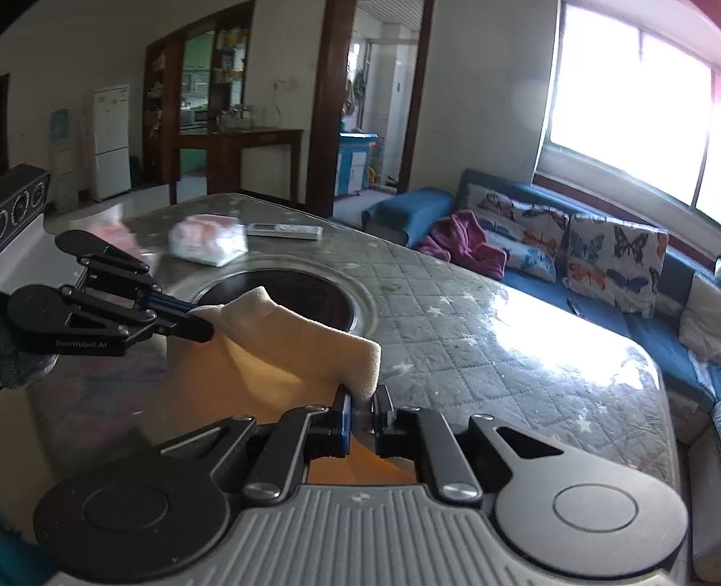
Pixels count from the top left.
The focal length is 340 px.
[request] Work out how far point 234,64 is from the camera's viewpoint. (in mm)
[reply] 2501mm
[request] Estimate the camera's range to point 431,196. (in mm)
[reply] 1616mm
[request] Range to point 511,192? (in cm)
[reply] 164.2cm
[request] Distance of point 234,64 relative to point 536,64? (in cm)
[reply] 279.6cm
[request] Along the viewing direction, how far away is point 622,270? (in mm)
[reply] 1320mm
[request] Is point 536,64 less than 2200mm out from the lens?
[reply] yes
